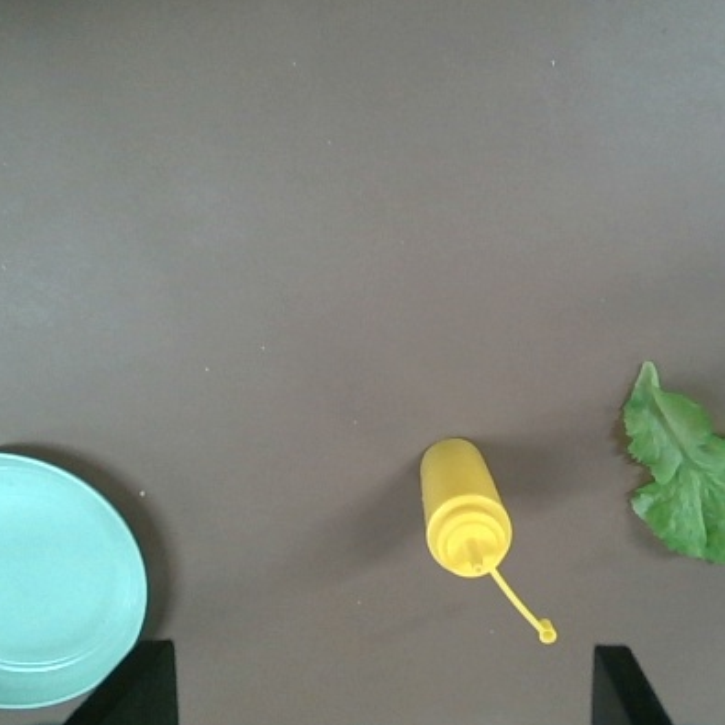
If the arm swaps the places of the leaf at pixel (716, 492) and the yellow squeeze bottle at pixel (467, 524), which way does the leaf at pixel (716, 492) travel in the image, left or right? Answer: left
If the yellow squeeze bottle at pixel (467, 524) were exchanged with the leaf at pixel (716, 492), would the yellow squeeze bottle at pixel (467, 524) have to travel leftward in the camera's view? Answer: no
